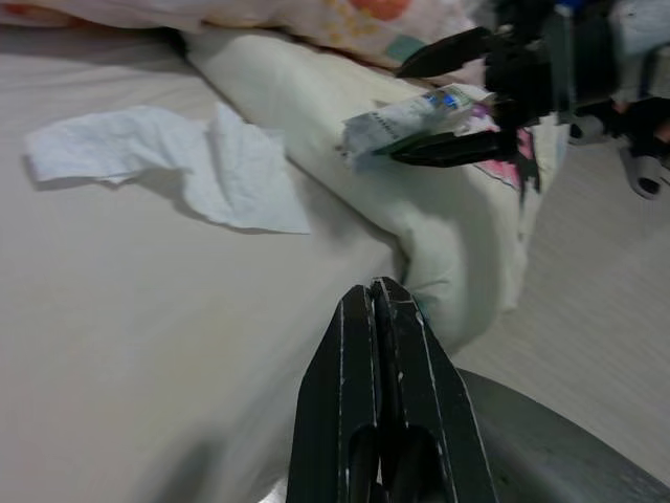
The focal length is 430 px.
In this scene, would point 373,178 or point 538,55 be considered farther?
point 373,178

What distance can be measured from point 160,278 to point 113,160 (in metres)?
0.08

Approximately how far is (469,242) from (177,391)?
24.5 cm

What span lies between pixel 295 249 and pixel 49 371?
15.1 centimetres

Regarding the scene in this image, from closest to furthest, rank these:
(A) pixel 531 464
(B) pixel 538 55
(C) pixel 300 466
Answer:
(C) pixel 300 466, (B) pixel 538 55, (A) pixel 531 464

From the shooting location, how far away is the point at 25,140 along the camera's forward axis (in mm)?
261

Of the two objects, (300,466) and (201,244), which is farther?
(201,244)

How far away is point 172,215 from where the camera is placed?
26.6 centimetres

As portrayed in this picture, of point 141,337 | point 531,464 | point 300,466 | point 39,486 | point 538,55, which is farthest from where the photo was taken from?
point 531,464

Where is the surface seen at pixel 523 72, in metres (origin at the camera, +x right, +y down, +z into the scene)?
(0.111, -0.106, 0.258)

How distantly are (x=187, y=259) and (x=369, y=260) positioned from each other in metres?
0.13

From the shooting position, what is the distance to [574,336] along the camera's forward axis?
0.96m

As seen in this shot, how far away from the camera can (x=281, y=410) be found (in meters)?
0.24

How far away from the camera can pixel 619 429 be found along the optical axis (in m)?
0.85

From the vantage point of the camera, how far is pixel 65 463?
17.9 cm

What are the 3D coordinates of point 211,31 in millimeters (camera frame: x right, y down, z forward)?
(-106, -181, 355)

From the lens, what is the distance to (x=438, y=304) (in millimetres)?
337

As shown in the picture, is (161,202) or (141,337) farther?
(161,202)

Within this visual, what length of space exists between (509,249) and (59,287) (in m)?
0.35

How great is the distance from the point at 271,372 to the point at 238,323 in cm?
3.4

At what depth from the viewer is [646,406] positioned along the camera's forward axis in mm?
901

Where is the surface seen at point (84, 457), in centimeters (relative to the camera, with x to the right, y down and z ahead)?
(-10.9, 8.9, 18.2)

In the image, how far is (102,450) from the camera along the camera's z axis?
186 mm
